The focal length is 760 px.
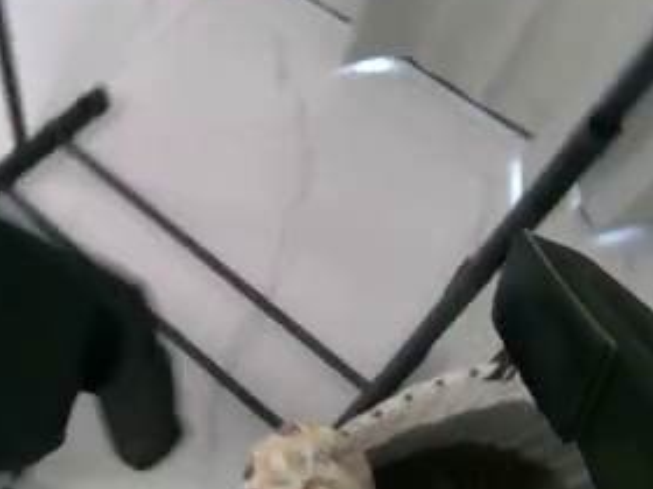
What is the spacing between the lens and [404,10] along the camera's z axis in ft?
4.768

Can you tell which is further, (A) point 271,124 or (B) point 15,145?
(A) point 271,124

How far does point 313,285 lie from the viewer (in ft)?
4.230

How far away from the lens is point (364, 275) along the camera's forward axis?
51.92 inches

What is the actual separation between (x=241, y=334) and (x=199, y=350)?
0.245ft

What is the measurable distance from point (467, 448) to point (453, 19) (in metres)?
0.787

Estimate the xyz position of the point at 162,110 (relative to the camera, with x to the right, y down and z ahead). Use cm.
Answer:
(-30.7, -25.1, 139.4)

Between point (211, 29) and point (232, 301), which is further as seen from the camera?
point (211, 29)

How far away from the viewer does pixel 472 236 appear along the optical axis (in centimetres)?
140.4

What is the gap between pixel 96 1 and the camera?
4.872 ft

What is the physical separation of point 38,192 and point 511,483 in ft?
2.852

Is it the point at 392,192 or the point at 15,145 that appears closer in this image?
the point at 15,145

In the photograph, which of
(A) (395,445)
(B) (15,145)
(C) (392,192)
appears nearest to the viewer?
(A) (395,445)

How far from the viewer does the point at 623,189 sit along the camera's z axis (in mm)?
1382

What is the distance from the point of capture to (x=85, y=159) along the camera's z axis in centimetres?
130.1

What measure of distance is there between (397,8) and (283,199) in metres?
0.411

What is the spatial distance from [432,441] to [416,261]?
16.33 inches

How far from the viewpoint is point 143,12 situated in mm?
1496

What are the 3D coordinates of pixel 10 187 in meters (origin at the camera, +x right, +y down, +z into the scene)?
(-0.544, -0.101, 1.240)

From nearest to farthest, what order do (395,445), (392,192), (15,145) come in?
(395,445)
(15,145)
(392,192)

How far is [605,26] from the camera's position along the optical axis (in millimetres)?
1284

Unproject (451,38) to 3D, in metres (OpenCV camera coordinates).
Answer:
(0.219, -0.378, 1.483)

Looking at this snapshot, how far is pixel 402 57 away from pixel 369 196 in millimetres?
328
